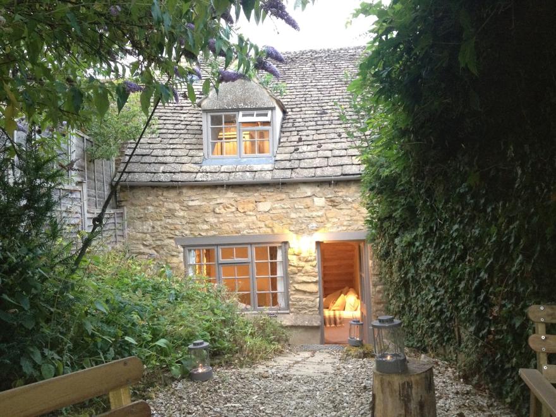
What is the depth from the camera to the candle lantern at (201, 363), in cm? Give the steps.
Opposite edges: (199, 339), (201, 381)
Actual size across the line of sight ≈ 39.4 cm
Size in the image = √((201 − 199)² + (381 − 339)²) = 42 px
Focal length ≈ 480 px
Depth = focal length × actual size / size in the image = 480 × 39.4 / 42 = 450.3 cm
